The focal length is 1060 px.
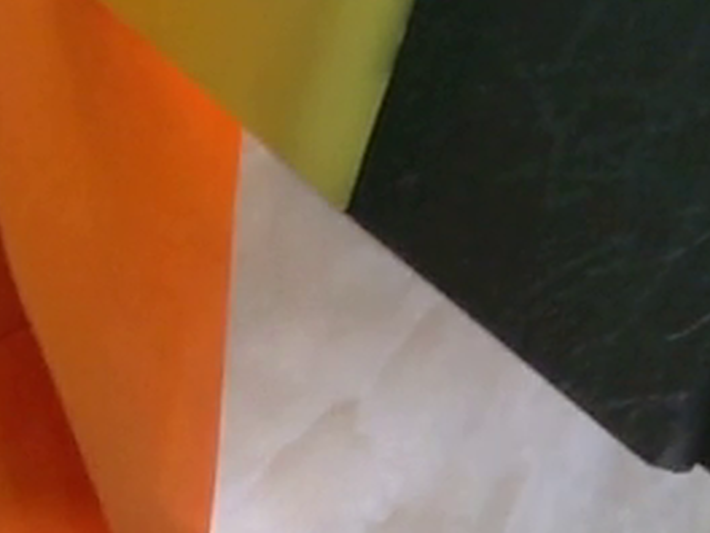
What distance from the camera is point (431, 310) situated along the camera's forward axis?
0.162m

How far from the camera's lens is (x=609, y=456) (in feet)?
0.715

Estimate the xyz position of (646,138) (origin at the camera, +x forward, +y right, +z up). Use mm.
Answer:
(69, 19, 8)

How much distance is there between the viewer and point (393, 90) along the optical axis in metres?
0.075

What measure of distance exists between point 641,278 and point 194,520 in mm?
76

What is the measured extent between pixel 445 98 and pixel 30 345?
55 millimetres

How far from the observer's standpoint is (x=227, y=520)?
135 mm

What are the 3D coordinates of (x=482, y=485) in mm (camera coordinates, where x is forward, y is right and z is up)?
(181, 22, -38)

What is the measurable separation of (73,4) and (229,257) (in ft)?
0.114

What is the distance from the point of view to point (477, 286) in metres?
0.074

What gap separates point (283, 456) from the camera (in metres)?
0.142

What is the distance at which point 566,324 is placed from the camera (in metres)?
0.072

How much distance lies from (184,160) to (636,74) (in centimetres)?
6.2

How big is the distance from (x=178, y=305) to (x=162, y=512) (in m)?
0.025

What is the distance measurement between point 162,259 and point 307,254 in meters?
0.026

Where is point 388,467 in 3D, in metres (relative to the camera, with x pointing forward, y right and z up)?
(0.160, 0.005, -0.031)

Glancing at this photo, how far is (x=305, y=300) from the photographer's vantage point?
140 mm

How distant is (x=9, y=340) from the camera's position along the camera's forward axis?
4.16 inches
